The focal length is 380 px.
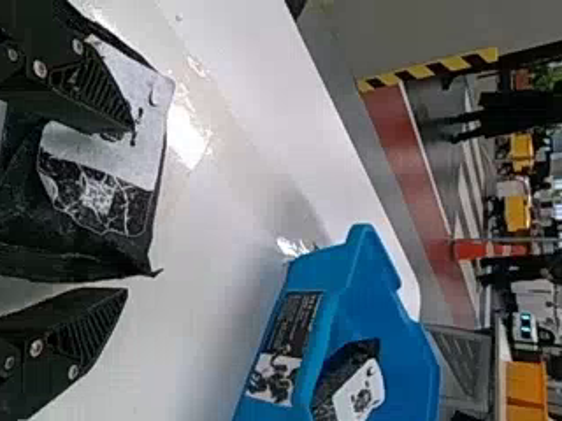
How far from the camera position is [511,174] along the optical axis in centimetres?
818.4

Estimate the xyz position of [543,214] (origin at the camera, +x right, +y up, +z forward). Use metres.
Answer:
(5.012, -0.084, 7.558)

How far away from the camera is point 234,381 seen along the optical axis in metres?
0.284

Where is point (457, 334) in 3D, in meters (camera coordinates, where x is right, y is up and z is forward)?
(0.897, -0.633, 1.993)

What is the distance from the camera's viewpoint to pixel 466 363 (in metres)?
2.004

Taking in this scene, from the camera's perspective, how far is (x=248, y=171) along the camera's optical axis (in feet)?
1.046

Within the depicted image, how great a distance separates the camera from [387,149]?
2937mm

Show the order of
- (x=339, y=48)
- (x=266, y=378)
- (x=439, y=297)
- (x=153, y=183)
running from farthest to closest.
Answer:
1. (x=439, y=297)
2. (x=339, y=48)
3. (x=266, y=378)
4. (x=153, y=183)

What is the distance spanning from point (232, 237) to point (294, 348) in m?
0.095

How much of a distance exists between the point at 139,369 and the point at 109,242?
9.7cm

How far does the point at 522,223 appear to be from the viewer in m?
7.228

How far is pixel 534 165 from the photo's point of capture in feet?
26.556

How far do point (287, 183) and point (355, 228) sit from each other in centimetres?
8.3

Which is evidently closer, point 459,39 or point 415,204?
point 459,39

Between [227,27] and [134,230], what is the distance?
204 mm

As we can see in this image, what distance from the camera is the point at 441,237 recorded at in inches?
168.56

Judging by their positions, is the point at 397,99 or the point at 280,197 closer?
the point at 280,197

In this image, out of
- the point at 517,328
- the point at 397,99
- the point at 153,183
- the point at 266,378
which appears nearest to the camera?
the point at 153,183

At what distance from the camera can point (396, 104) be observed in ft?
10.425

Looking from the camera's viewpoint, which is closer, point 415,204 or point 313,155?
point 313,155

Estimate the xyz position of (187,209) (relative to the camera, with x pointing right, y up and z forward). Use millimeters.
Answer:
(-65, 1, 259)

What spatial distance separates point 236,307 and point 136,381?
95mm

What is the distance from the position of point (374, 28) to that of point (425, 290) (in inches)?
97.87
